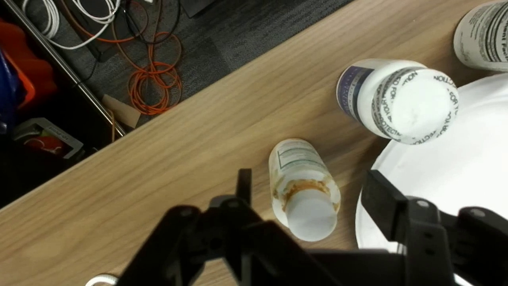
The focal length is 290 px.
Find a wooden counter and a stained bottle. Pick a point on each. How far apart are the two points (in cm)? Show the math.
Wooden counter: at (158, 190), depth ≈ 26.2 cm
Stained bottle: at (303, 190), depth ≈ 16.3 cm
Gap across the image ≈ 11.5 cm
Depth gap = 26.2 - 16.3 = 9.9 cm
Straight-line distance = √(gap across the image² + depth gap²) = √(11.5² + 9.9²) = 15.2 cm
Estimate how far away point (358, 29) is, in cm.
21.8
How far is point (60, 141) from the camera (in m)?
1.199
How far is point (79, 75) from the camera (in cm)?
133.3
